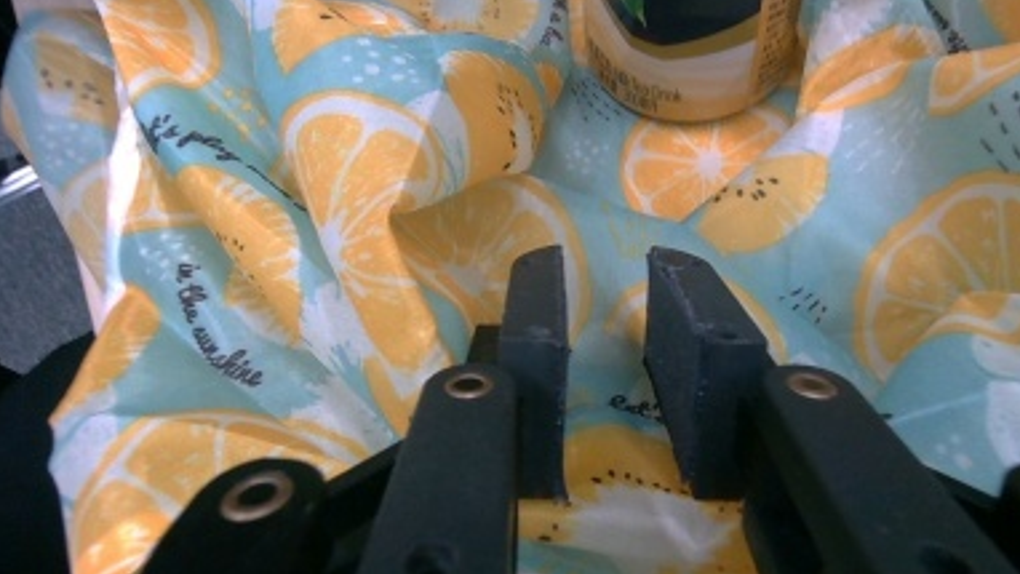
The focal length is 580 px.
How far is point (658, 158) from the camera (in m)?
0.163
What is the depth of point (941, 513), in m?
0.051
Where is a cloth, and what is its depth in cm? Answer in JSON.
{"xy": [356, 132], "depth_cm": 10.6}
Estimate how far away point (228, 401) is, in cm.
10.9
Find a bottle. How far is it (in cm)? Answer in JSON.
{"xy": [690, 12], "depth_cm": 13.1}
